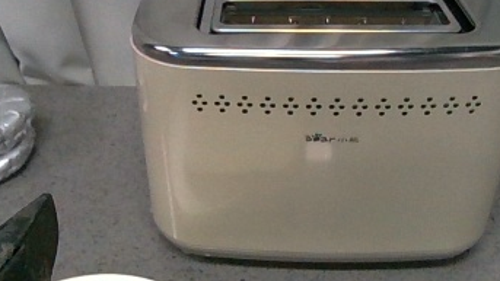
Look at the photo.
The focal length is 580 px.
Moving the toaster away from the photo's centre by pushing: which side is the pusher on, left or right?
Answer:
left
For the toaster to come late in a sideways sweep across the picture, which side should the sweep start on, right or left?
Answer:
left
